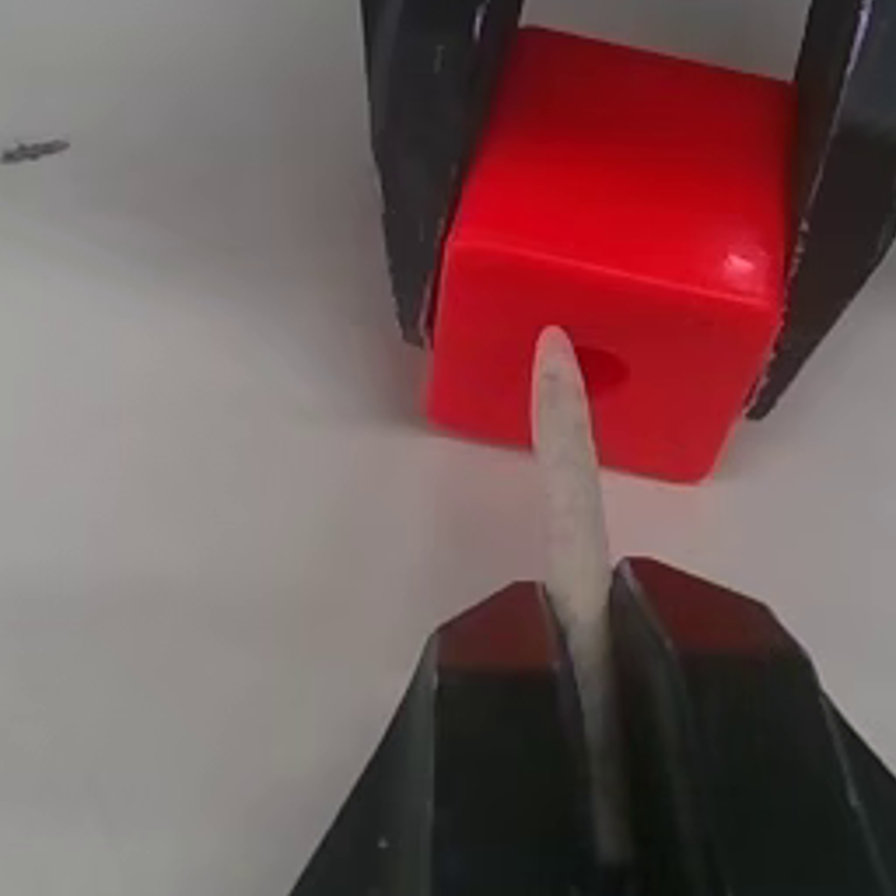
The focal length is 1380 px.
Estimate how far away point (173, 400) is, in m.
0.137
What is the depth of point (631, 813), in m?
0.079
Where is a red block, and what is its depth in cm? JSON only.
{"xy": [610, 253], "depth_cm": 11.5}
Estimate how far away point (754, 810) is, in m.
0.067
